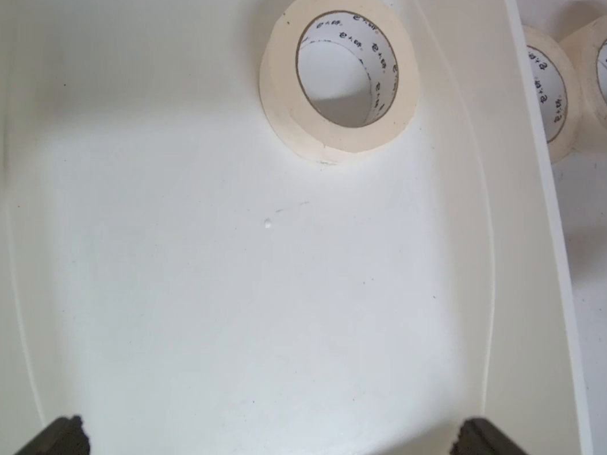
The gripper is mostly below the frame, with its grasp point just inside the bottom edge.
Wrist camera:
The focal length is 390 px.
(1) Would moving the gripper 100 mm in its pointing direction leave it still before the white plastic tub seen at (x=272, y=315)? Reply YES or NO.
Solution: YES
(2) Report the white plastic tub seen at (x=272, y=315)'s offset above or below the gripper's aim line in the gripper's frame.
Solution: down 98 mm
